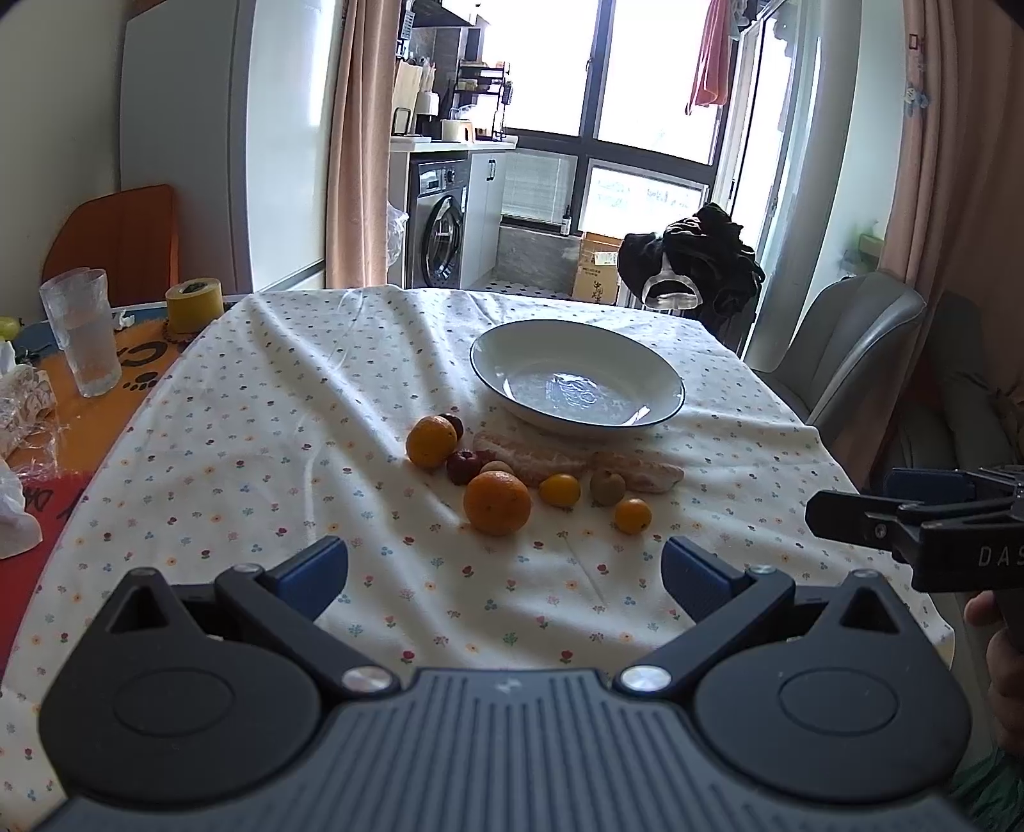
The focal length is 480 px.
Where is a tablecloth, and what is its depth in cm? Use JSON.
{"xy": [269, 410], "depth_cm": 39.0}
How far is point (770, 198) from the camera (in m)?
1.39
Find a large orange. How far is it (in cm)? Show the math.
Pixel: (498, 503)
Edges: (463, 504), (532, 504)
Span in pixels = 532 - 463 = 69 px
Real span ≈ 4.4 cm
Depth = focal length * real span / span in pixels = 480 * 4.4 / 69 = 30.6 cm
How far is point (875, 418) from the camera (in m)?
1.10
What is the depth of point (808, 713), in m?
0.04
